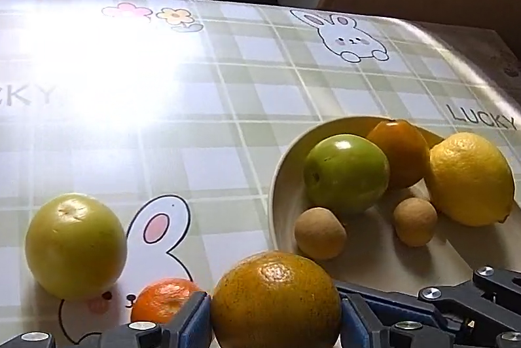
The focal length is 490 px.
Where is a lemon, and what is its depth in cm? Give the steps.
Position in the image: (470, 177)
Edges: (470, 132), (470, 227)
Apparent span = 227 - 132 = 95 px
True span ~ 5.9 cm
Depth = focal length * true span / apparent span = 490 * 5.9 / 95 = 30.4 cm
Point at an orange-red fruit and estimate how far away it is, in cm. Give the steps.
Position in the image: (400, 153)
Edges: (390, 121), (416, 183)
Apparent span = sqrt((416 - 390)**2 + (183 - 121)**2) = 67 px
True span ~ 4.1 cm
Depth = focal length * true span / apparent span = 490 * 4.1 / 67 = 30.0 cm
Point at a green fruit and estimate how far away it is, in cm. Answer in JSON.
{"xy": [347, 172], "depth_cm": 25.8}
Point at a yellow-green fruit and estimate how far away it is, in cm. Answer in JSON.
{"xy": [76, 245], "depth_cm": 18.2}
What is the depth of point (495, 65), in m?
0.517
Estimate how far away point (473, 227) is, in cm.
30.9
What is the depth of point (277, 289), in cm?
13.3
